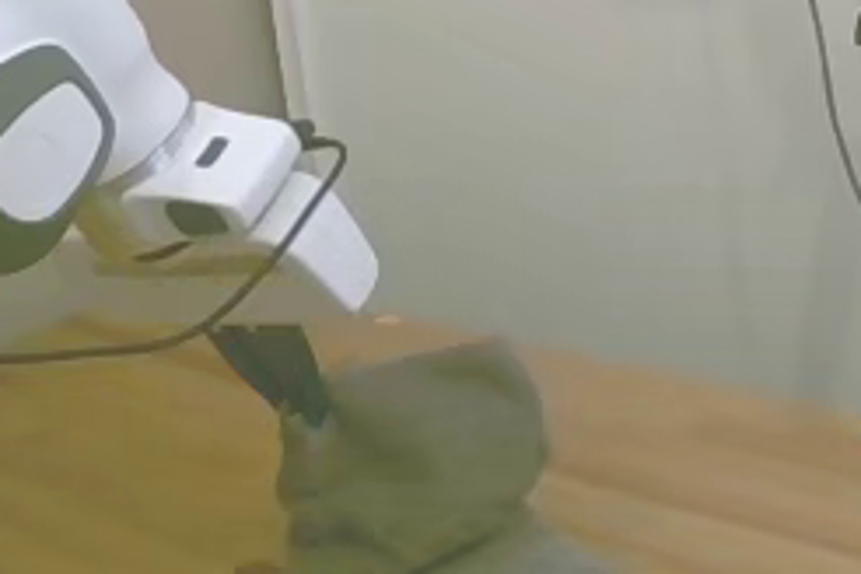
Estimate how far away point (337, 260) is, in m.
0.697
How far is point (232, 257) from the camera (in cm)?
71.9
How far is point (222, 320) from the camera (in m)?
0.775
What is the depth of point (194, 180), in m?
0.678
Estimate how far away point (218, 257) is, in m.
0.725
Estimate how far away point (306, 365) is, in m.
0.800
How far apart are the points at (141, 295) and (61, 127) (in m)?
0.191
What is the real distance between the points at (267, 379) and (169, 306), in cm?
7.5
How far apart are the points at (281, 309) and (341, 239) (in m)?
0.058
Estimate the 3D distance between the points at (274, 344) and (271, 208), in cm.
11.9
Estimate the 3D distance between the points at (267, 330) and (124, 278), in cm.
8.7
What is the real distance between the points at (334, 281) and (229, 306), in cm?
8.3
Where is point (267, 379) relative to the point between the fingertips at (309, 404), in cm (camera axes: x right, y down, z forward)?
-2.3, -1.9, -2.2
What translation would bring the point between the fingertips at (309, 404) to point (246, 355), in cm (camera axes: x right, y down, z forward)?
-3.5, -3.5, -3.1
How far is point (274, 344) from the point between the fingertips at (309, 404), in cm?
6.9
